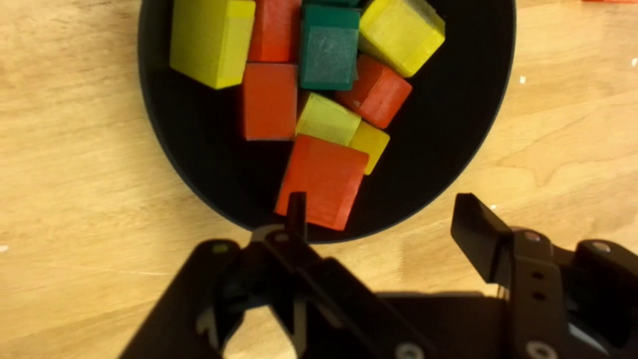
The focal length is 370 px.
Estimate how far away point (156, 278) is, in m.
0.252
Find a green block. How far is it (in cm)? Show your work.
Pixel: (329, 52)
Endpoints: (301, 43), (357, 46)
Size in the image = √((357 - 301)² + (46 - 43)²) = 56 px
Physical size ≈ 2.8 cm
Depth = focal length · physical size / size in the image = 370 · 2.8 / 56 = 18.5 cm
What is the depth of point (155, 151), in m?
0.216
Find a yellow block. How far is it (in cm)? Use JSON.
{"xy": [403, 37], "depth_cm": 18.4}
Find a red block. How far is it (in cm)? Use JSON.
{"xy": [323, 180], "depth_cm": 19.6}
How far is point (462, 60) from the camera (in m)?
0.203
